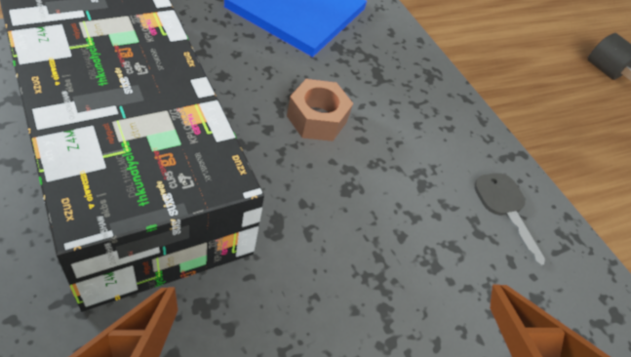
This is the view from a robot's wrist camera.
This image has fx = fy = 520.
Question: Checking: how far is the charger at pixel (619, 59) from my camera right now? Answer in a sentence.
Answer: I'd say 380 mm.

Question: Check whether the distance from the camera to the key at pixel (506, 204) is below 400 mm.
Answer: Yes

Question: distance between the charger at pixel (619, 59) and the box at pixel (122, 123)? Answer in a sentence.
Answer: That's roughly 350 mm.

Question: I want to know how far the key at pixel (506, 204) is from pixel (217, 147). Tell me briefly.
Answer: Best guess: 172 mm.

